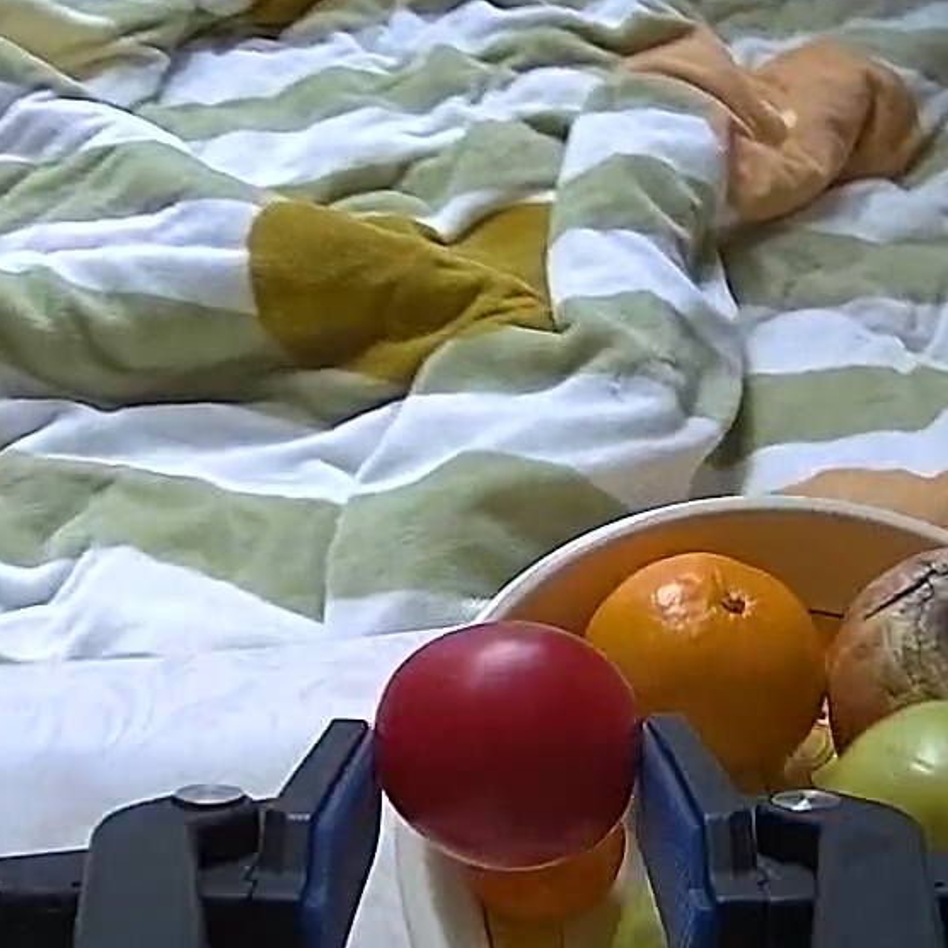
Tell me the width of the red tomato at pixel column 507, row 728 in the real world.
The red tomato at pixel column 507, row 728 has a width of 28 millimeters.
